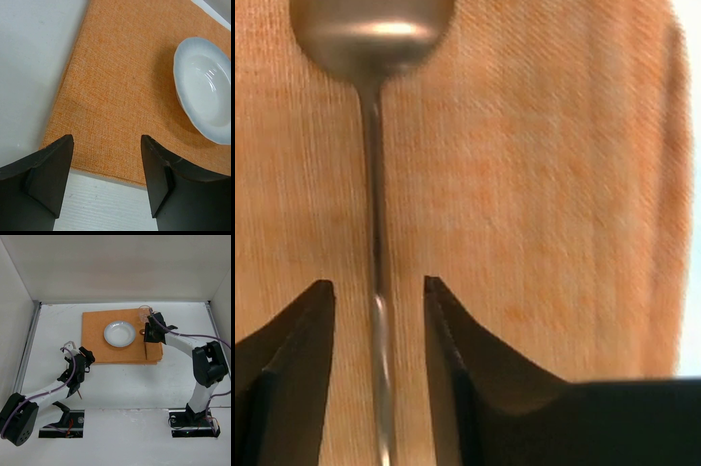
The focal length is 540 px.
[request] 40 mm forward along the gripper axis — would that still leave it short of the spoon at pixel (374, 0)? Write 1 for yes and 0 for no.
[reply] 1
